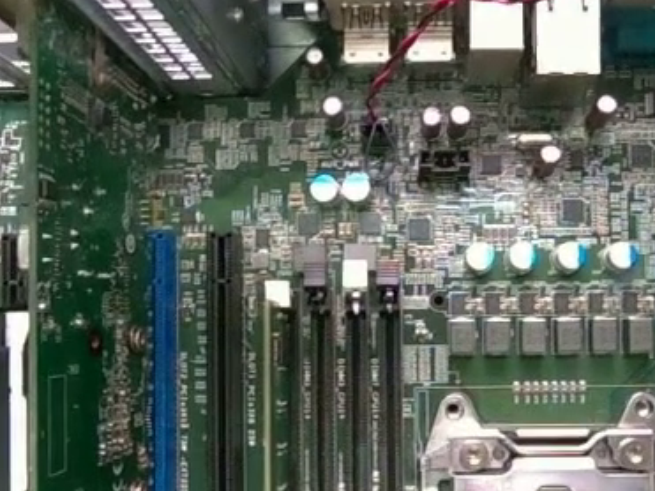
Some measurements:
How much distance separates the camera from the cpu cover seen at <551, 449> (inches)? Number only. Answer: 7.5
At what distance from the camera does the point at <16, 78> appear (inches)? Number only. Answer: 8.5
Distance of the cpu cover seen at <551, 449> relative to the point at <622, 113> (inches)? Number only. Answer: 4.0
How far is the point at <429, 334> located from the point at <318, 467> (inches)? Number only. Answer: 2.0
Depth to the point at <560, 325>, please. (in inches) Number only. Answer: 7.6
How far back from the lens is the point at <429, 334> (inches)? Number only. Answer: 8.1
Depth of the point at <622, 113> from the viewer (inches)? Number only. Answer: 8.1
